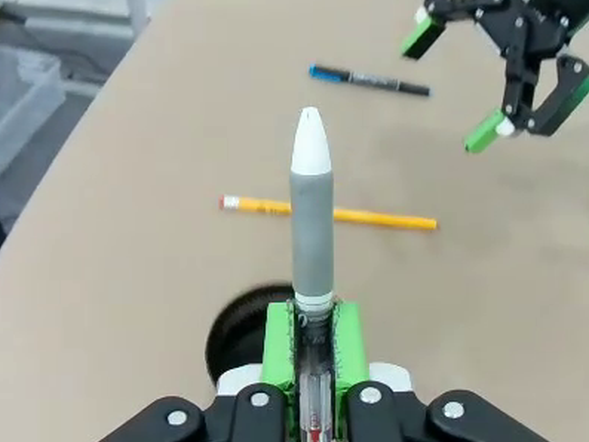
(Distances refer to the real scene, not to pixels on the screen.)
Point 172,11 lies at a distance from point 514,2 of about 46cm.
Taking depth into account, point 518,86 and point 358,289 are 19cm apart.
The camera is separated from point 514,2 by 32cm.
